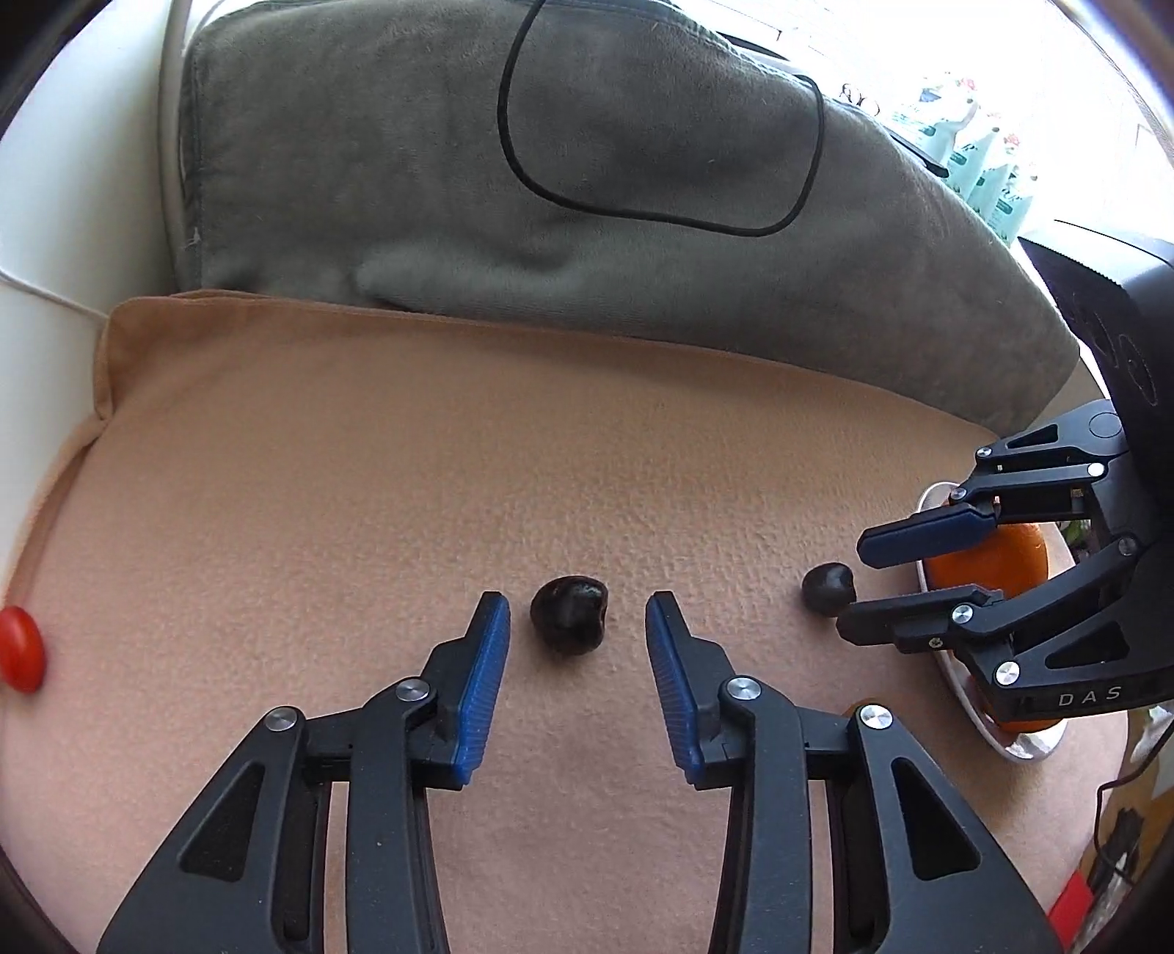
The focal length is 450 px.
Compared with the peach cloth at column 295, row 501, which side is the dark cherry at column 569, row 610 on in the image, left or right? Right.
Considering only width, is the dark cherry narrow enough to pass between fingers opened to 4 cm? Write 1 for yes and 0 for no. 1
